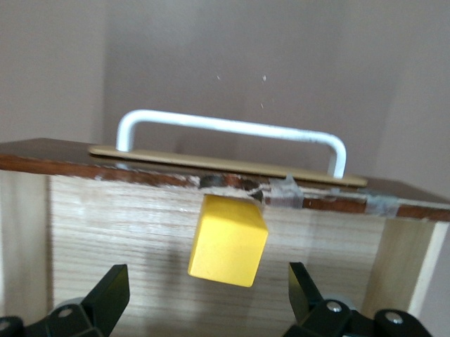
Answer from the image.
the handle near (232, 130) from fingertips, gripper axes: right: 2 cm / up: 8 cm / forward: 4 cm
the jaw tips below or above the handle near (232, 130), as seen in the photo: below
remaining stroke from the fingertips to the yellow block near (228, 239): 2 cm
